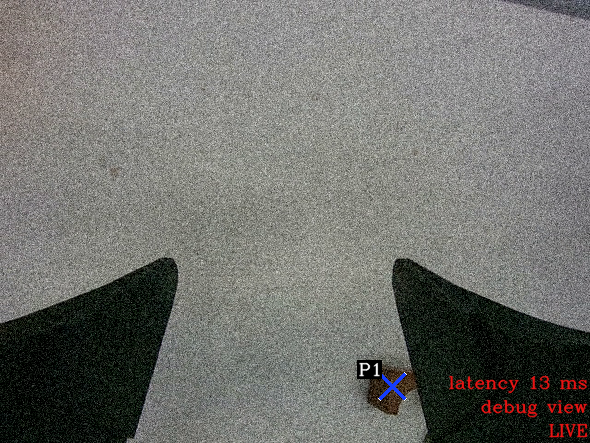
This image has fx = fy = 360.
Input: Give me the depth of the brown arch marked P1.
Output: 256 millimeters
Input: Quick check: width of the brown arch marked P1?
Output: 31 millimeters
